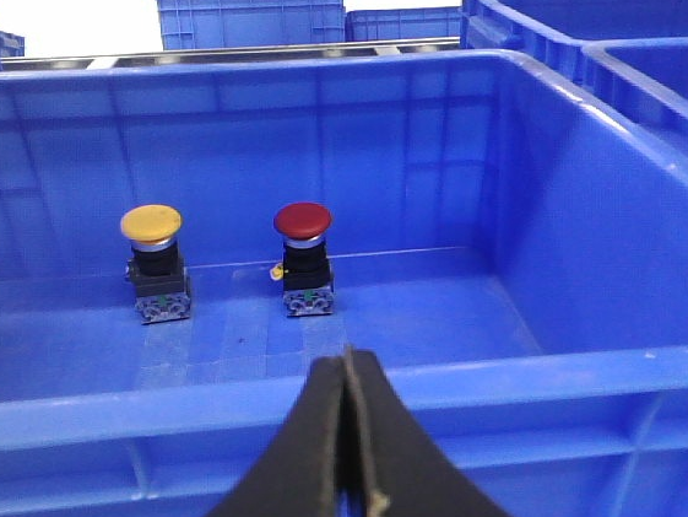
- What is the true 3D distance from the yellow button near (151,227) to the surface at (92,265), in cm?
- 10.6 centimetres
- Who is nearer to the camera, the surface at (638,280) or the yellow button near (151,227)?
- the surface at (638,280)
- For the surface at (117,355) and the surface at (362,254), whose distance to the camera is larger?
- the surface at (362,254)
- What is the distance between the surface at (351,70) and the surface at (638,280), measured point to point, in cm?
- 22.4 centimetres
- How far from the camera would you say the surface at (162,382) is, in cm?
- 37.0 centimetres
